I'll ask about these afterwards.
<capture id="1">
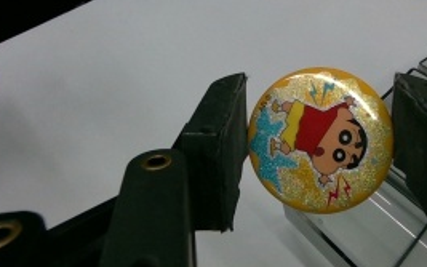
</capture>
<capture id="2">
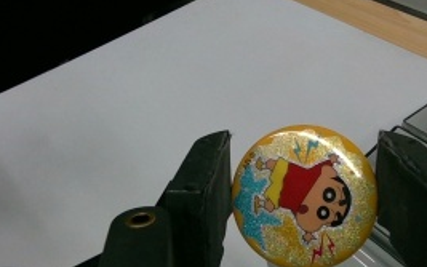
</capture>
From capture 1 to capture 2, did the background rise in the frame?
No.
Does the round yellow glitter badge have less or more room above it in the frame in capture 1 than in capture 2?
Less.
